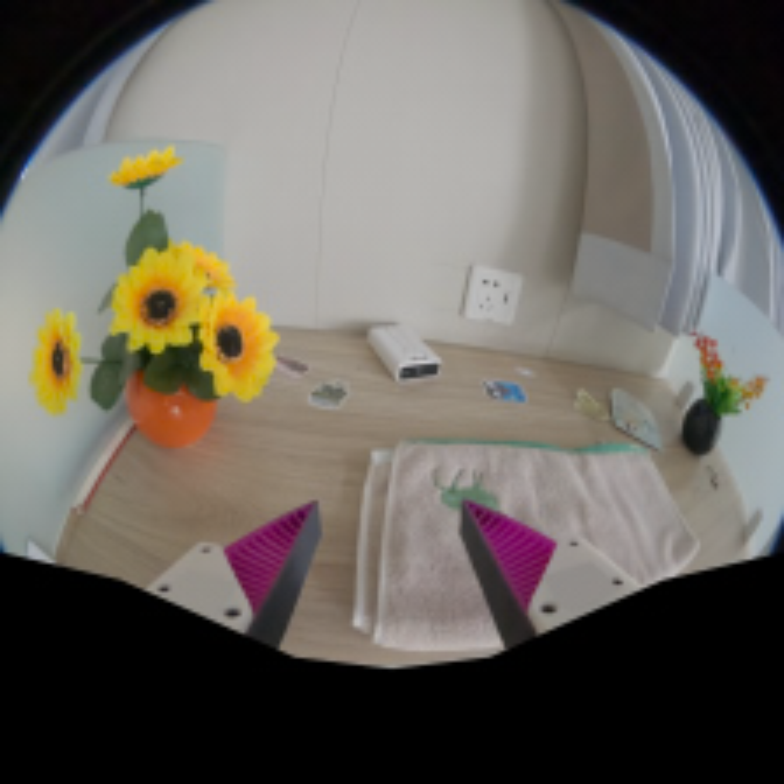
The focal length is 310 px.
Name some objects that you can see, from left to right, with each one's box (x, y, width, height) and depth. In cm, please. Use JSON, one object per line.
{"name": "yellow sunflower", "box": [108, 248, 98, 106], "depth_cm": 13.7}
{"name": "orange flower vase", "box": [126, 371, 91, 77], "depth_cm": 22.1}
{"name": "yellow sunflower", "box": [172, 242, 62, 48], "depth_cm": 21.3}
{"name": "yellow sunflower", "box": [200, 290, 80, 112], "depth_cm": 17.9}
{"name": "sticker", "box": [276, 357, 32, 21], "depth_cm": 39.2}
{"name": "sticker", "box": [308, 378, 42, 32], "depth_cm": 35.4}
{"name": "folded beige towel", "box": [354, 441, 346, 210], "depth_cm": 16.6}
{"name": "white power bank", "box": [368, 326, 73, 56], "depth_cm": 40.8}
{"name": "white wall socket", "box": [462, 266, 60, 60], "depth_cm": 45.0}
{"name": "sticker", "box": [483, 382, 42, 20], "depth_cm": 40.6}
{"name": "sticker", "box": [574, 388, 35, 32], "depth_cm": 40.5}

